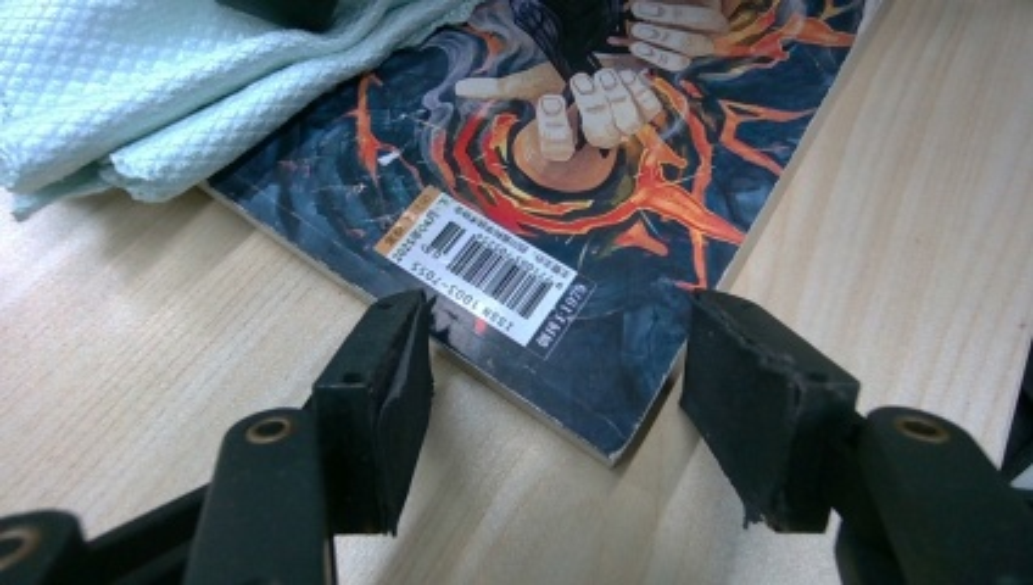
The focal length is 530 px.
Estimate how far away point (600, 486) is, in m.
0.100
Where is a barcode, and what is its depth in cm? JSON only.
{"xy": [488, 262], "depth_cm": 11.1}
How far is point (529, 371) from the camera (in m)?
0.101
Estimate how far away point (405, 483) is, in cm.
7.7
